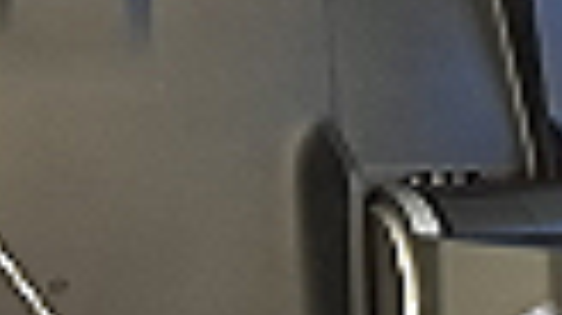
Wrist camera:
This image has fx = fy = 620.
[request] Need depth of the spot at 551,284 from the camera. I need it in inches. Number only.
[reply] 10.9
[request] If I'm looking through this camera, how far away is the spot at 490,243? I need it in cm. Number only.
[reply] 32.9
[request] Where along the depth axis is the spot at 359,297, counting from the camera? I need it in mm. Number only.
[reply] 393
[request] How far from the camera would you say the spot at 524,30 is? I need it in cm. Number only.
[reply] 52.4
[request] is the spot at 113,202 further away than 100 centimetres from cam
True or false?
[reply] False
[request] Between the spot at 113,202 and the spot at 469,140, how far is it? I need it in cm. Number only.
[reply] 28.6
